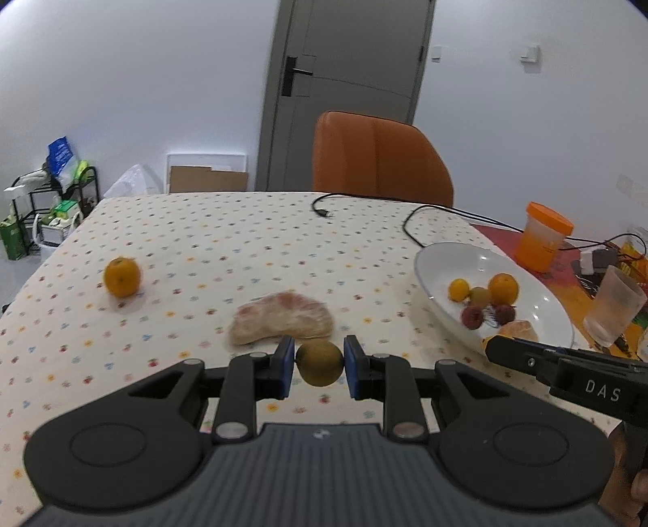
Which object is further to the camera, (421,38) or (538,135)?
(421,38)

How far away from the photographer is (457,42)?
111.3cm

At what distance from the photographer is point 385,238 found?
43.1 centimetres

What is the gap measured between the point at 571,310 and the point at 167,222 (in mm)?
631

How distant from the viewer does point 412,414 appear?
0.066 metres

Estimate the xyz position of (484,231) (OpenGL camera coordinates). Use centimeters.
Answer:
(34.5, 8.3, -56.6)

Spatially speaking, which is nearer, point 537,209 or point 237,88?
point 537,209

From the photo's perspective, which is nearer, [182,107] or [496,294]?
[496,294]

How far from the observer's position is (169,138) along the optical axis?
1.408 metres

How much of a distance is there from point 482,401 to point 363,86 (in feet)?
5.867

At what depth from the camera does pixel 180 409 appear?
6.5 centimetres

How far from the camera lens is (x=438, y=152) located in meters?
1.434

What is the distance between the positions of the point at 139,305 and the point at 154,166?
158.4 cm

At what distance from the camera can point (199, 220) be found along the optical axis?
39.7 centimetres

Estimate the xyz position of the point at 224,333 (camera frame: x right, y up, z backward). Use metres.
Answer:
(-0.079, -0.051, -0.236)

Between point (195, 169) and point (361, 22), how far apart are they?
49.47 inches

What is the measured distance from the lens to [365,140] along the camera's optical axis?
69.1cm

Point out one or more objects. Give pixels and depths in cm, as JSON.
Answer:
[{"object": "greenish-brown fruit", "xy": [319, 363], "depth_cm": 12.7}]
